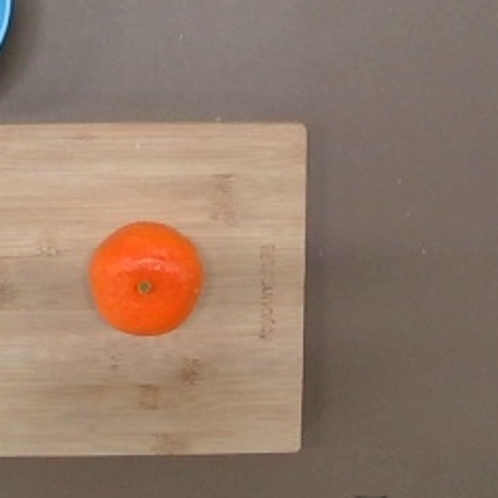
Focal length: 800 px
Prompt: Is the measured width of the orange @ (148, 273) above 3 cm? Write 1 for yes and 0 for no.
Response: 1

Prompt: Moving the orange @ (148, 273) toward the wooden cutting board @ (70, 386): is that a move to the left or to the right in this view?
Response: left

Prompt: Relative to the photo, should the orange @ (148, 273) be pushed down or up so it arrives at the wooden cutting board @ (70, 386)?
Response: down

